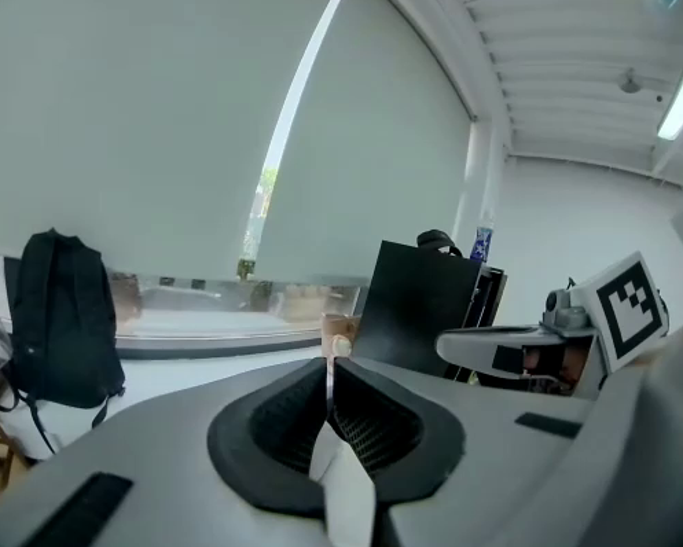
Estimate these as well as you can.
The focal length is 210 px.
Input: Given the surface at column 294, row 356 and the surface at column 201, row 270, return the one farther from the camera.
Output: The surface at column 294, row 356 is farther.
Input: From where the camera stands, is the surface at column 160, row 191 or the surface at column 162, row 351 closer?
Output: The surface at column 160, row 191 is closest.
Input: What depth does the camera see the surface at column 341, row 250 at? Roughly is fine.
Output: It's roughly 98 centimeters from the lens.
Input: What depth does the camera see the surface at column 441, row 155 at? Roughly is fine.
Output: It's about 138 centimeters away.
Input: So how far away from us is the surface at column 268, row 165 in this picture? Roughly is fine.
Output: 65 centimeters from the camera.
